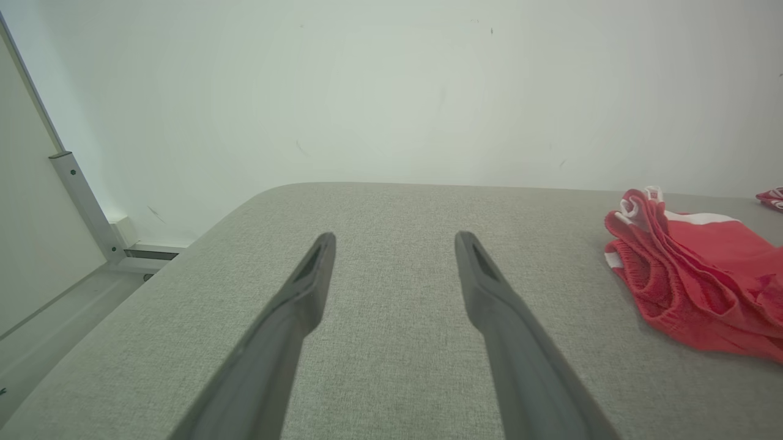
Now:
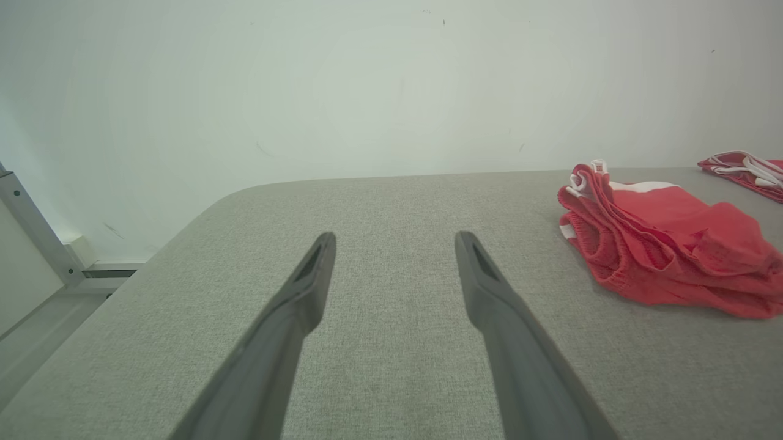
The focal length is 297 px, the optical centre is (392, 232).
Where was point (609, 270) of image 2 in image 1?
[659, 308]
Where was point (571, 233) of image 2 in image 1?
[617, 262]
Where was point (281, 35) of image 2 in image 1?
[329, 38]
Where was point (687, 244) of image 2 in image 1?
[750, 288]
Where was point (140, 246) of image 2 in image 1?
[179, 232]
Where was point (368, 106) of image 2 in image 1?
[408, 112]
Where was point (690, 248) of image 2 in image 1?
[754, 293]
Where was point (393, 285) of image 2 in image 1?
[423, 300]
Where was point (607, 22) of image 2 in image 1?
[669, 38]
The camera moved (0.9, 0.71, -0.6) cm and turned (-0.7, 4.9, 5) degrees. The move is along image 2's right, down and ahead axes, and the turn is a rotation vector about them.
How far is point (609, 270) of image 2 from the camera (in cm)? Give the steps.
Same point in image 1: (659, 308)
Lens distortion: too large to triangulate
Depth ~ 25.8 cm
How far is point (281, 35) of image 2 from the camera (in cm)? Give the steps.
Same point in image 1: (329, 38)
Lens distortion: small
Corrected for the turn = (329, 38) rotated by (0.7, -4.9, -5) degrees = (284, 35)
Disparity in x = 284 - 281 = 3 px, too small to triangulate
Depth ~ 56.4 cm
